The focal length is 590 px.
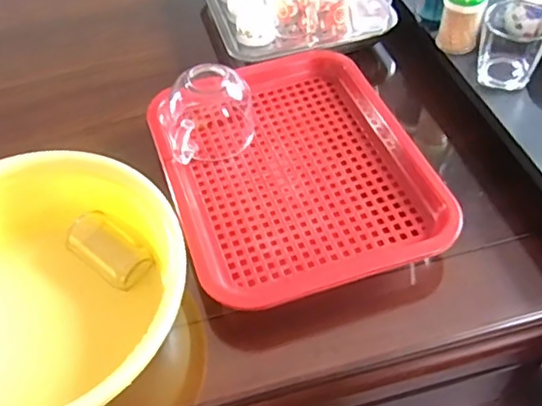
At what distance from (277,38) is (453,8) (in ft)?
0.76

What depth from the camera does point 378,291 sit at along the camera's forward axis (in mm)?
673

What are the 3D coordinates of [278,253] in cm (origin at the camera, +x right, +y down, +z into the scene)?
(0.7, 5.1, 60.6)

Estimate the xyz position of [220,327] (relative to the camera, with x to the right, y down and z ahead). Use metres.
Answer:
(-0.054, 0.133, 0.632)

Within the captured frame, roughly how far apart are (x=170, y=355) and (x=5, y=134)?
1.246ft

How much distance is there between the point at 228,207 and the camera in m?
0.64

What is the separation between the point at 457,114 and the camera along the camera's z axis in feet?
2.49

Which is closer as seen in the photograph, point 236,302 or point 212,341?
point 236,302

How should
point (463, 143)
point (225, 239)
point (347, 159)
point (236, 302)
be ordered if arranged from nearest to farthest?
point (236, 302), point (225, 239), point (347, 159), point (463, 143)

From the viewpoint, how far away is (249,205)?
0.65 metres

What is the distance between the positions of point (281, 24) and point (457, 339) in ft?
1.56

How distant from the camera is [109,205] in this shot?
2.062 feet

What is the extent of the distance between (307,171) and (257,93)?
0.456 ft

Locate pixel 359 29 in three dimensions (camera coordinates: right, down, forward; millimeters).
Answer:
(118, -234, 807)

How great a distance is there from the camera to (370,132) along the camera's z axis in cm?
70.3

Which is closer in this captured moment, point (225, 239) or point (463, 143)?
point (225, 239)

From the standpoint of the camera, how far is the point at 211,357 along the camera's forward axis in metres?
0.65

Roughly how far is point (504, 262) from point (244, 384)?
0.30m

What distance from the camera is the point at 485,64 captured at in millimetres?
717

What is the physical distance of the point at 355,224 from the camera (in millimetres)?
627

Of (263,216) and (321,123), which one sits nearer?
(263,216)

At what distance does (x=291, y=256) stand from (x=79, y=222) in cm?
22.4

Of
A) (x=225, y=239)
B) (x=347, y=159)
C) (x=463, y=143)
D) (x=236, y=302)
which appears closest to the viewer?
(x=236, y=302)
